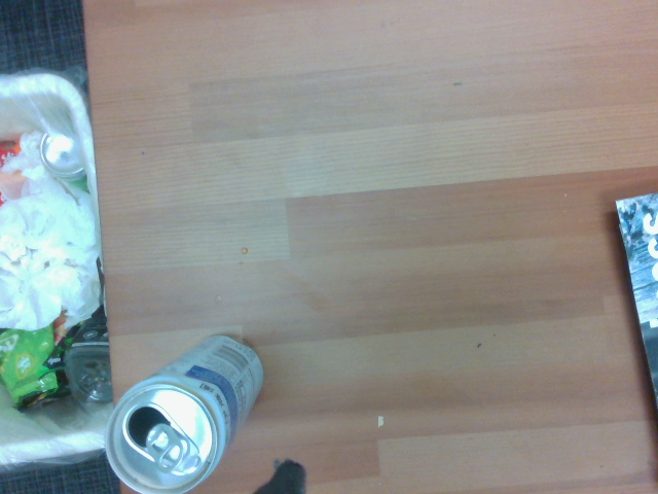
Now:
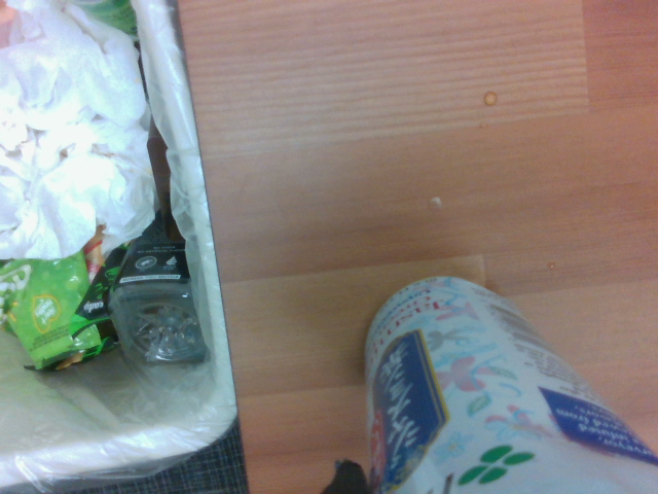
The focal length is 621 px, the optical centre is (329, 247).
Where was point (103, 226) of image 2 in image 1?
[65, 310]
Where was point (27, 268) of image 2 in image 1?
[15, 336]
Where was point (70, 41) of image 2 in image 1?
[57, 197]
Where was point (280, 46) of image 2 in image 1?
[145, 223]
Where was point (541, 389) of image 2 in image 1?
[191, 364]
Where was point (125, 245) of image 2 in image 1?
[80, 324]
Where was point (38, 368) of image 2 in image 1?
[16, 403]
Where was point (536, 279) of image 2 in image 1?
[267, 338]
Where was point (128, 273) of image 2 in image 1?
[78, 340]
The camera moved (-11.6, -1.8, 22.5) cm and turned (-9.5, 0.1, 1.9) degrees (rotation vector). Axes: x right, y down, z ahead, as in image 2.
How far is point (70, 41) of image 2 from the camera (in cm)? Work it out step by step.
In image 1: (57, 197)
Lens distortion: small
Without the rotation = (57, 197) rotated by (9.5, -0.1, -1.9) degrees = (45, 100)
Disparity in y = 100 − 41 = 59 px
Pixels from centre = 100 − 247 = -147 px
Depth = (focal length × move down − pixels from centre × move ahead) / disparity = (621 × (-1.8) − (-147) × 22.5) / 59 = (-1117.8 − (-3307.5)) / 59 = 2189.7 / 59 = 37.1 cm
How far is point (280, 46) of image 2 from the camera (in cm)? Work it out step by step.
In image 1: (145, 223)
Lens distortion: small
Without the rotation = (145, 223) rotated by (9.5, -0.1, -1.9) degrees = (138, 125)
Disparity in x = 138 − 280 = -142 px
Pixels from centre = 138 − 329 = -191 px
Depth = (focal length × move right − pixels from centre × move ahead) / disparity = (621 × (-11.6) − (-191) × 22.5) / (-142) = (-7203.6 − (-4297.5)) / (-142) = -2906.1 / (-142) = 20.5 cm
